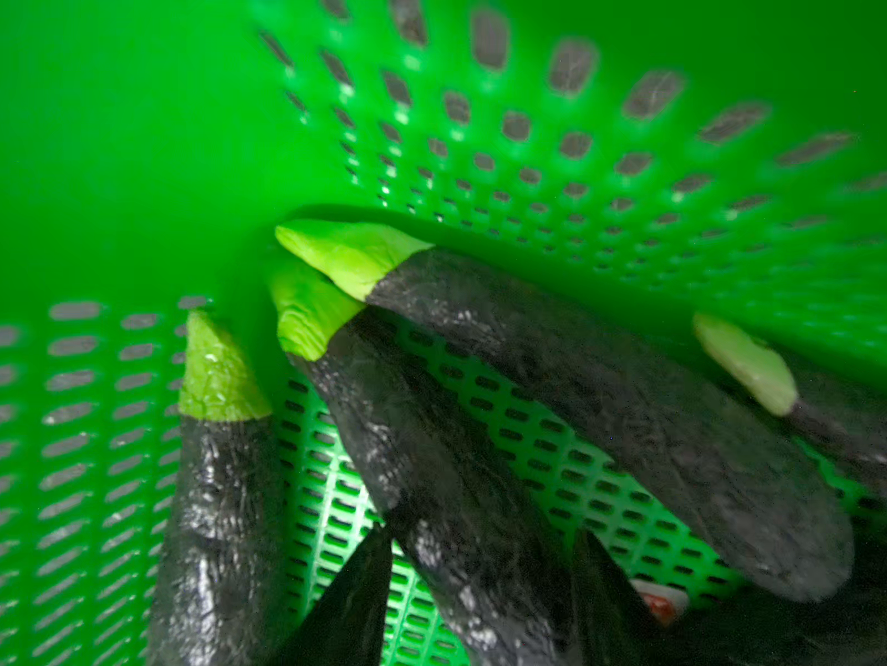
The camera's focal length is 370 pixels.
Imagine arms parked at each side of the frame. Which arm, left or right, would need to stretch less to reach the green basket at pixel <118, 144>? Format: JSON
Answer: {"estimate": "left"}
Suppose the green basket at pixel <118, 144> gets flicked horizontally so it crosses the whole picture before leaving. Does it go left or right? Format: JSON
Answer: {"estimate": "right"}
